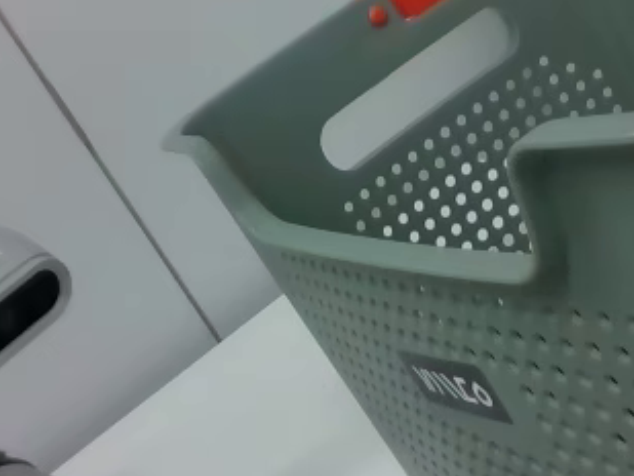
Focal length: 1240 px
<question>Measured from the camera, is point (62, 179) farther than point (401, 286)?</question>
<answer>Yes</answer>
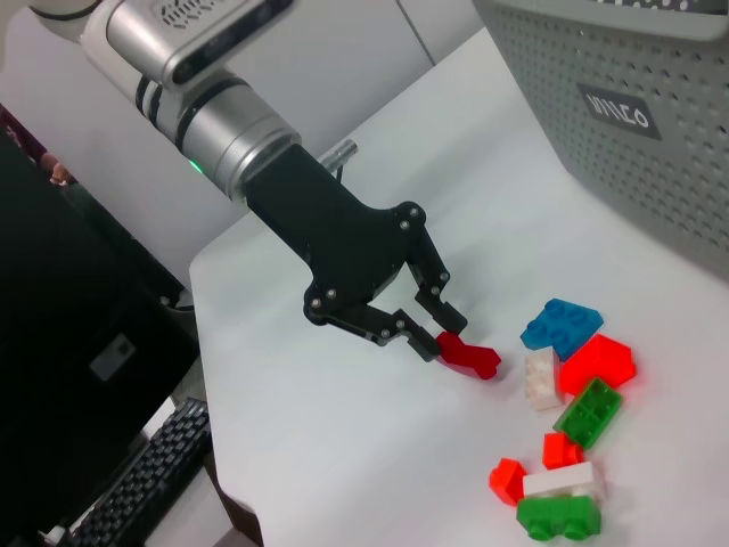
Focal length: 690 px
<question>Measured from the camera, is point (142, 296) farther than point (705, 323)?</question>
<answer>Yes</answer>
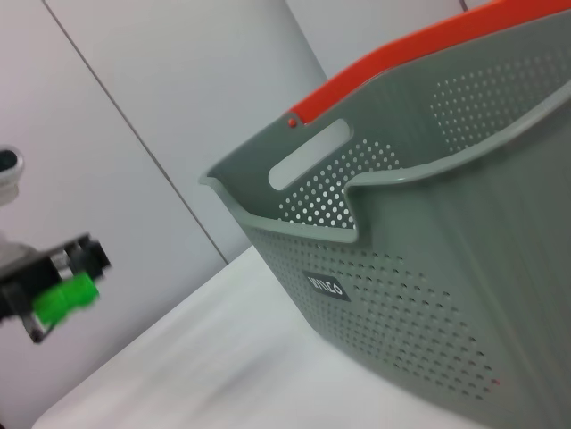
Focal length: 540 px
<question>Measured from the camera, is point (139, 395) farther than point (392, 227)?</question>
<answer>Yes</answer>
